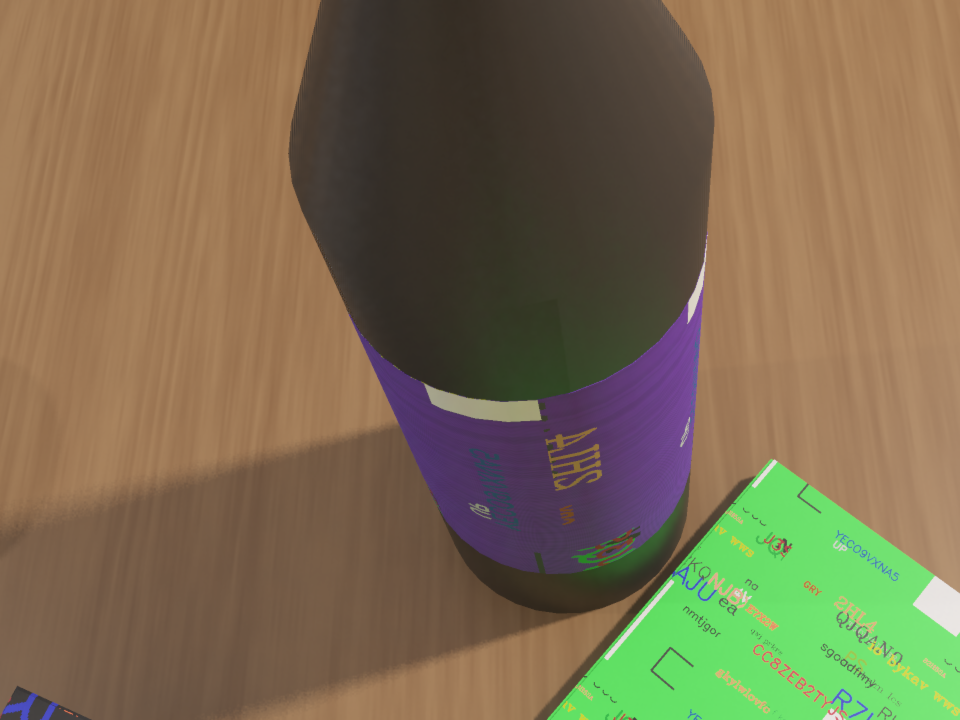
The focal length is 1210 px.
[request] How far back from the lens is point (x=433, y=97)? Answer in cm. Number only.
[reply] 17.5
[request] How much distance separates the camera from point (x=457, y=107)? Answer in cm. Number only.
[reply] 17.6
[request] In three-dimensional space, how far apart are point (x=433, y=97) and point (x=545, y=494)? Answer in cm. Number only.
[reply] 12.2
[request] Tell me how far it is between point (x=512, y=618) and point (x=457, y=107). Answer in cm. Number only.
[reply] 22.1
